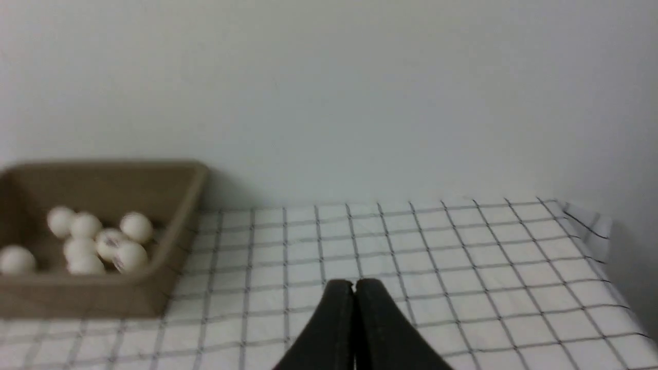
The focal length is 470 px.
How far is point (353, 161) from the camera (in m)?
0.65
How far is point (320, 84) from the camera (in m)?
0.59
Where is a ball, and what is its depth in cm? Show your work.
Location: (135, 225)
Opposite edges: (124, 215), (150, 238)
Size in pixels = √((150 − 124)² + (238 − 215)²) = 35 px
Physical size ≈ 4.6 cm
Distance from the camera = focal length × physical size ÷ size in pixels = 470 × 4.6 ÷ 35 = 61.8 cm
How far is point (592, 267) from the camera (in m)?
0.57
